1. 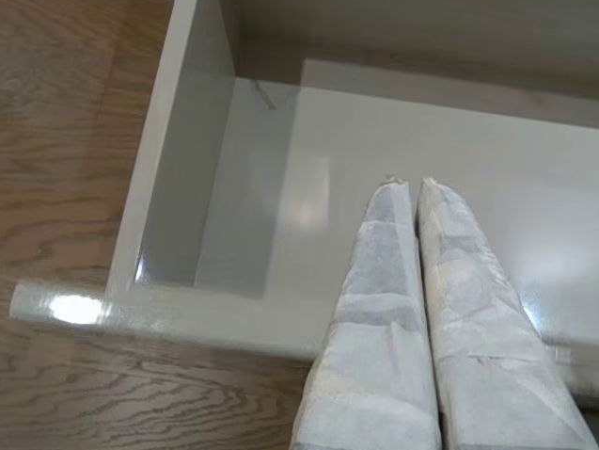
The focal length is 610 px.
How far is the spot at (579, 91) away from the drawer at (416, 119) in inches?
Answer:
About 6.3 in apart.
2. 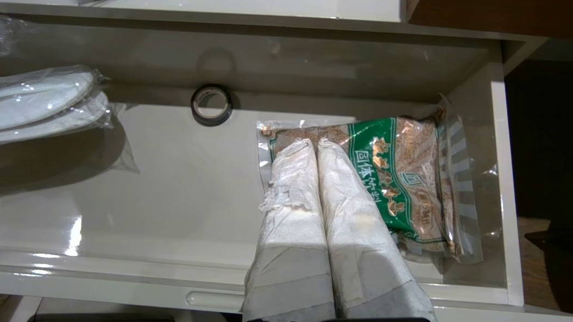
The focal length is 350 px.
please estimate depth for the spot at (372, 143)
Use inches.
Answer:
Approximately 18.7 in.
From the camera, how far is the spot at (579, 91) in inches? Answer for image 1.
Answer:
Approximately 22.4 in.
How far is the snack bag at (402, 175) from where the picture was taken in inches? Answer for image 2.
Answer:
Close to 18.8 in.
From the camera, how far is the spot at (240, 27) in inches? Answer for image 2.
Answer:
Looks like 15.2 in.
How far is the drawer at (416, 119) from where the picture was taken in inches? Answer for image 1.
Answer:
23.0 in, roughly.
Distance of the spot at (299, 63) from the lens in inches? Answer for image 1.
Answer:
Close to 23.8 in.
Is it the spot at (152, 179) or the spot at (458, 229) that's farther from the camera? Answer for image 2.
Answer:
The spot at (152, 179) is the farther one.
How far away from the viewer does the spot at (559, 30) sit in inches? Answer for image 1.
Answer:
Roughly 19.0 in from the viewpoint.
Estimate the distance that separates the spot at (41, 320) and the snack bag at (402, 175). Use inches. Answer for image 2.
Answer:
Somewhere around 25.7 in.
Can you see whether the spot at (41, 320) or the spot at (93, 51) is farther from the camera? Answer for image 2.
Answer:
That would be the spot at (41, 320).
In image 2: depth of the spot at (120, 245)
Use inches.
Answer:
19.4 in from the camera.
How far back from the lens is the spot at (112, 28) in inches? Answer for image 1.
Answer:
Looks like 43.5 in.
